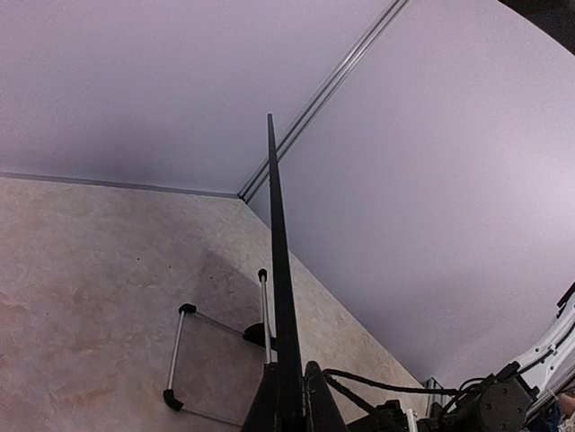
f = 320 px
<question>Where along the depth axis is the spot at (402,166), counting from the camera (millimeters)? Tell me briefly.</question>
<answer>The spot at (402,166) sits 751 millimetres from the camera.</answer>
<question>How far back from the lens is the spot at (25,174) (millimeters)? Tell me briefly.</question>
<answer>The depth of the spot at (25,174) is 374 millimetres.</answer>
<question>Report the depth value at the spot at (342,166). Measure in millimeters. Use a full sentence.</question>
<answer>Measured from the camera, the spot at (342,166) is 824 millimetres away.</answer>
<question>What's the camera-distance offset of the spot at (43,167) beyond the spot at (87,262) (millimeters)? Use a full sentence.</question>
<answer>The range offset of the spot at (43,167) beyond the spot at (87,262) is 58 millimetres.</answer>
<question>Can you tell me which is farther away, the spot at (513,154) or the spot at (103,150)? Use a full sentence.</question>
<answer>Between the spot at (513,154) and the spot at (103,150), the greater distance from the camera belongs to the spot at (513,154).</answer>
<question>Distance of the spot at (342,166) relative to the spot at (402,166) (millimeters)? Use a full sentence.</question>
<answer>A straight line from the spot at (402,166) to the spot at (342,166) would be 160 millimetres long.</answer>
